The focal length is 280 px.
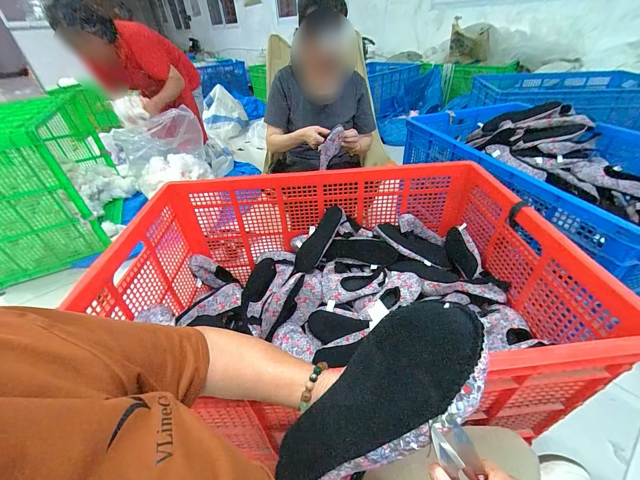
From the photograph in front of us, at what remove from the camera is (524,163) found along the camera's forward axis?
111.4cm

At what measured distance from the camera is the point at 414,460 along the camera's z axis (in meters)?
0.387

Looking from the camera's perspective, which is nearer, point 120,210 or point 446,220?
point 446,220

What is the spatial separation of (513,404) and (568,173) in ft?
3.377

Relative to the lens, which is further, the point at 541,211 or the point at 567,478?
the point at 541,211

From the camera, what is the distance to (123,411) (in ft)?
0.583

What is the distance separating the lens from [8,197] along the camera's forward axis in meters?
1.181

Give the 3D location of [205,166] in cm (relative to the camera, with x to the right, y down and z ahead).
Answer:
(-63.2, -40.4, 152.5)

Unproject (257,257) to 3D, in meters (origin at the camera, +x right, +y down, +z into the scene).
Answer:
(-0.243, 0.067, 1.085)

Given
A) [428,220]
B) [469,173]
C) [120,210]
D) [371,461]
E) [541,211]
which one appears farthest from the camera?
[120,210]

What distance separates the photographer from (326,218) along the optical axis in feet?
3.212

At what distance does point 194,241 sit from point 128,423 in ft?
3.001

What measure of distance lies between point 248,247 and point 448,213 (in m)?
0.759

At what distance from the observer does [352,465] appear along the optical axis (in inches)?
8.52

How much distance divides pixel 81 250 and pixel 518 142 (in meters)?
2.101

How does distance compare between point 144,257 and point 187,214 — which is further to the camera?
point 187,214

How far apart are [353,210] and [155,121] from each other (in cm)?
106.5

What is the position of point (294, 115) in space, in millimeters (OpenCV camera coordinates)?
(-120, -576, 1287)

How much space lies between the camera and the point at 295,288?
2.601ft

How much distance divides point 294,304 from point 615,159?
1.522 meters

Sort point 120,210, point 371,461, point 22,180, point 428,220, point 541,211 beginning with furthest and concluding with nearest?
point 120,210 → point 22,180 → point 428,220 → point 541,211 → point 371,461

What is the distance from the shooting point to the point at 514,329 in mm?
682

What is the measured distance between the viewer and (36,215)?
1239mm
